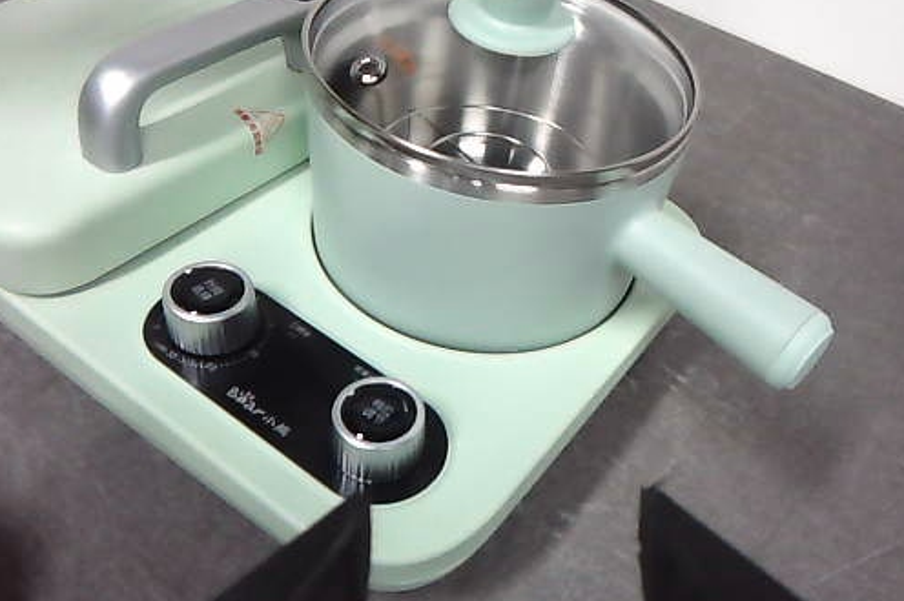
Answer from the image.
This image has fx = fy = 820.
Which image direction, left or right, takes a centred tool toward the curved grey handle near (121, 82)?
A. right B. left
B.
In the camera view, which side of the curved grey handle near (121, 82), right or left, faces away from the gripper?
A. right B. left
B.
